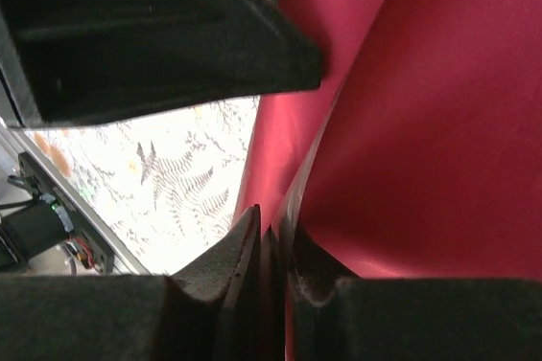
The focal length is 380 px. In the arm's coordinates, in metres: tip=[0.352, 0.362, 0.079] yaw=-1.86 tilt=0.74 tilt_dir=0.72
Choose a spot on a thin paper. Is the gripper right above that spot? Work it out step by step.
Thin paper: pixel (444, 131)
Spot straight below the gripper: (321, 176)
Error right in the image ≈ 0.045 m
Error up in the image ≈ 0.029 m
Image right, in the arm's axes = (cos(yaw), sin(yaw)) = (cos(-1.86), sin(-1.86)) = (-0.285, -0.958)
Image up, in the arm's axes = (-sin(yaw), cos(yaw)) = (0.958, -0.285)
Move = error right · image right + error up · image up = 0.045 · (-0.285, -0.958) + 0.029 · (0.958, -0.285) = (0.015, -0.051) m
New position = tip + move = (0.352, 0.362) + (0.015, -0.051) = (0.367, 0.311) m
Length of the move = √(0.015² + (-0.051)²) = 0.053 m
Lined up (within 0.02 m)? 0.053 ≥ 0.02, so no
